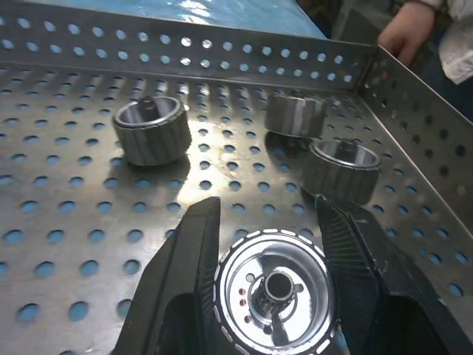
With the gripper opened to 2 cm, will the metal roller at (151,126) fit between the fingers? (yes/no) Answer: No
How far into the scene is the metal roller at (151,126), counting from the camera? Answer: 13.7 cm
